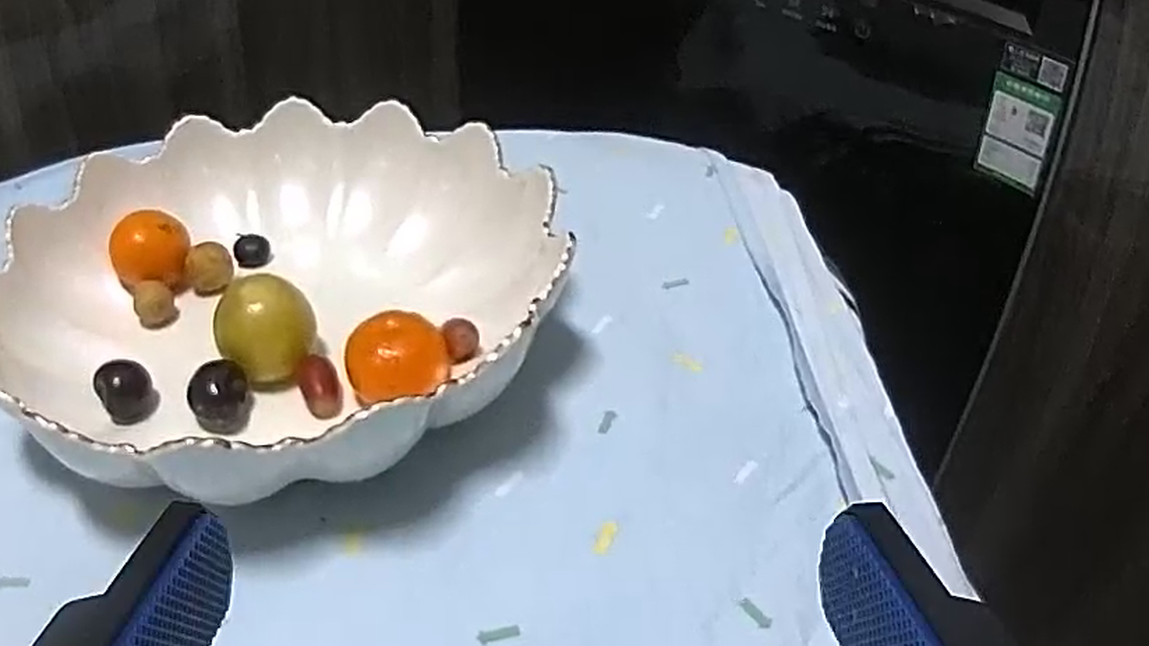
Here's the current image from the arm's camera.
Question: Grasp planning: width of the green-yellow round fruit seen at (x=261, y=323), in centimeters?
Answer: roughly 4.5 cm

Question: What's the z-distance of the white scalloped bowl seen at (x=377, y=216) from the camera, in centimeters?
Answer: roughly 47.2 cm

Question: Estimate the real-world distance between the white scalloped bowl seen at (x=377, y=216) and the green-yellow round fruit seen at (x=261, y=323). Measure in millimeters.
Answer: roughly 126 mm

